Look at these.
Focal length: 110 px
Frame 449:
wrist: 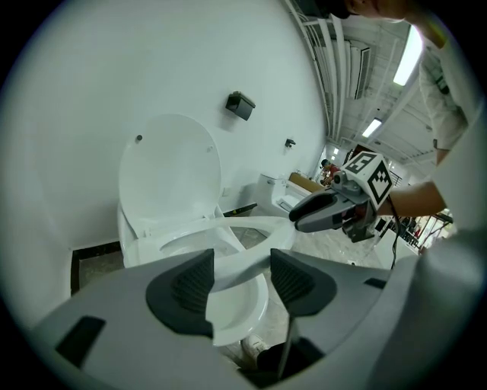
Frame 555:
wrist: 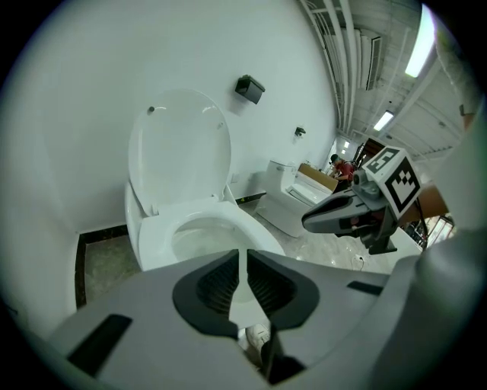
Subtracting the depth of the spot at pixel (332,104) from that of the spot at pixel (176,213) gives -143.3cm.
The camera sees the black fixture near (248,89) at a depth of 56.2cm.
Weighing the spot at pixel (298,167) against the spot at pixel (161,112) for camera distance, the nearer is the spot at pixel (161,112).
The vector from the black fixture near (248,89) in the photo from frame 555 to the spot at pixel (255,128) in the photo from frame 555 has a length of 36.4cm.
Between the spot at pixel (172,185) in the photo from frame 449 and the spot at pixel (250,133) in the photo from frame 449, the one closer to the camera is the spot at pixel (172,185) in the photo from frame 449.
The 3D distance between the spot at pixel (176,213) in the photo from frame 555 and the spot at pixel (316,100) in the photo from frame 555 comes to 223.4cm.
